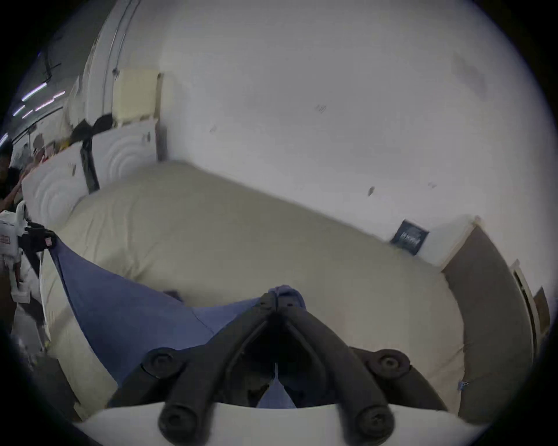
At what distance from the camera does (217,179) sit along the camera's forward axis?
94.2 centimetres

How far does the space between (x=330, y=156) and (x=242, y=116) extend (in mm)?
525

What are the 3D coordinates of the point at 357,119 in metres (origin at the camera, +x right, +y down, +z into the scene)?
(0.335, -0.442, 0.561)

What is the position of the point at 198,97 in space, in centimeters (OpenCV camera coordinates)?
(-54.4, -84.9, 80.9)

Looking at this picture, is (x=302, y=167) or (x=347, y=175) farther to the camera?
(x=302, y=167)

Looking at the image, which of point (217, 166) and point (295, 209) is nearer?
point (295, 209)

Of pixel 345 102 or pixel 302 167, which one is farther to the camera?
pixel 302 167

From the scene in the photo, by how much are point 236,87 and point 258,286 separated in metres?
0.976

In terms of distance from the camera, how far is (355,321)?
357mm

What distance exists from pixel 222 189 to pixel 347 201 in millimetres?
647

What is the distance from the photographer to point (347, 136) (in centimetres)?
62.0

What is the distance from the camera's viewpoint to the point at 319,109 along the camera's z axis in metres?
0.607

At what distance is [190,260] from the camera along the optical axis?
1.443ft

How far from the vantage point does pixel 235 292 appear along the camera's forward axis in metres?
0.392

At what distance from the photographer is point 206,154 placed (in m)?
1.010

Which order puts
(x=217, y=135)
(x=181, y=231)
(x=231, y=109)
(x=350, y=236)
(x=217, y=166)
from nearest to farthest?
(x=181, y=231), (x=350, y=236), (x=231, y=109), (x=217, y=135), (x=217, y=166)

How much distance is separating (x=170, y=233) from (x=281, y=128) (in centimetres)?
67.6

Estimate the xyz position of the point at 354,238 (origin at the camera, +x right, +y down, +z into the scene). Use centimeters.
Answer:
(32.4, 6.5, 66.3)

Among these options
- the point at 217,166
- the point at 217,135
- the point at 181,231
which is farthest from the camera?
the point at 217,166

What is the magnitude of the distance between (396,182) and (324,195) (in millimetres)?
359

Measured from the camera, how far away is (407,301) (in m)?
0.404

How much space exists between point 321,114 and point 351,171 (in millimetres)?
293

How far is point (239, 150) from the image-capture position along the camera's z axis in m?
0.885
